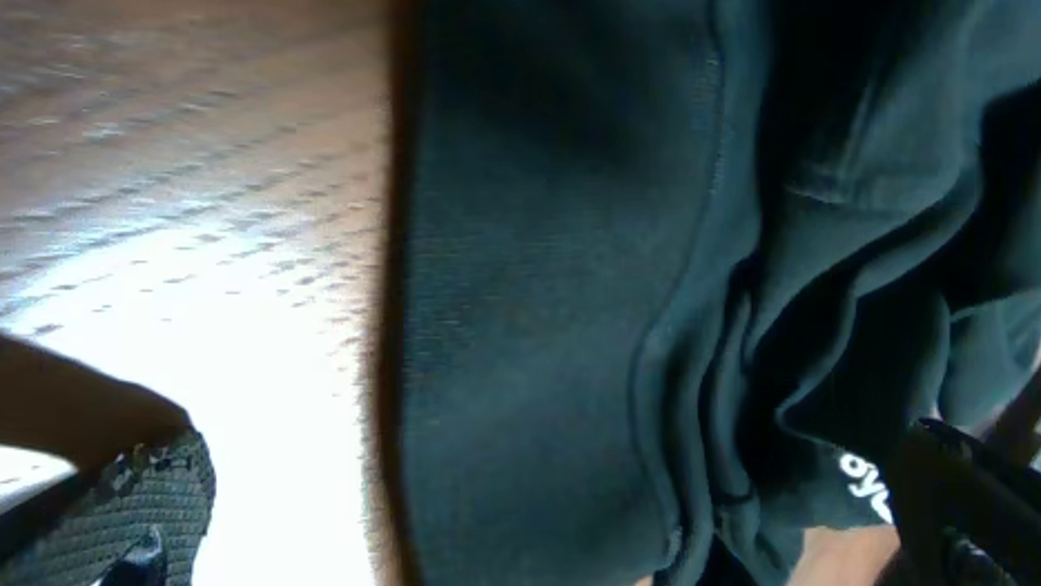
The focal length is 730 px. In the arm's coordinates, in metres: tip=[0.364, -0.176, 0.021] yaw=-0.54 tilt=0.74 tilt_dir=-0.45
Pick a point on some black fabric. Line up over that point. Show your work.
Black fabric: pixel (825, 36)
Spot straight below the gripper: (428, 367)
Error right in the image ≈ 0.087 m
Error up in the image ≈ 0.043 m
Image right, in the arm's axes = (cos(yaw), sin(yaw)) = (cos(-0.54), sin(-0.54)) = (0.858, -0.514)
Image up, in the arm's axes = (-sin(yaw), cos(yaw)) = (0.514, 0.858)
Move = error right × image right + error up × image up = 0.087 × (0.858, -0.514) + 0.043 × (0.514, 0.858) = (0.097, -0.008) m
Target = tip + move = (0.364, -0.176) + (0.097, -0.008) = (0.461, -0.184) m
Length of the move = √(0.097² + (-0.008)²) = 0.097 m
Lined up to begin with (within 0.02 m)? 0.097 ≥ 0.02, so no
